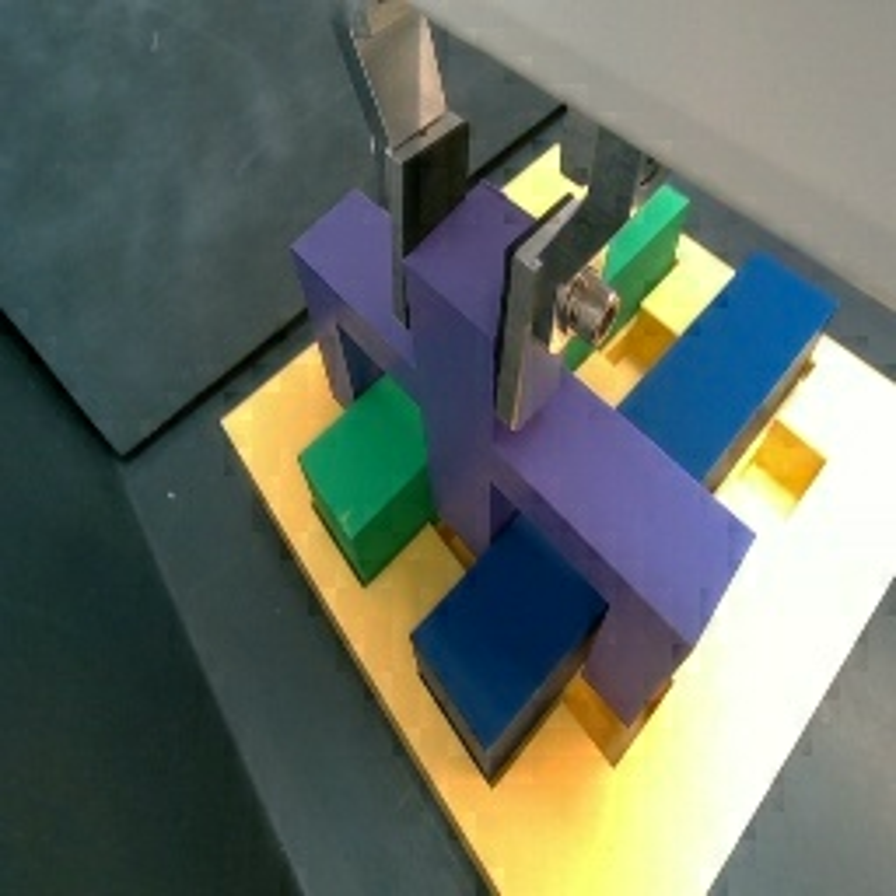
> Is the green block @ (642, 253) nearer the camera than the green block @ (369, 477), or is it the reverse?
green block @ (369, 477)
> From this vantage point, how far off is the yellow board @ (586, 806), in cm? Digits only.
17.5
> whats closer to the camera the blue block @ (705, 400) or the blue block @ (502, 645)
blue block @ (502, 645)
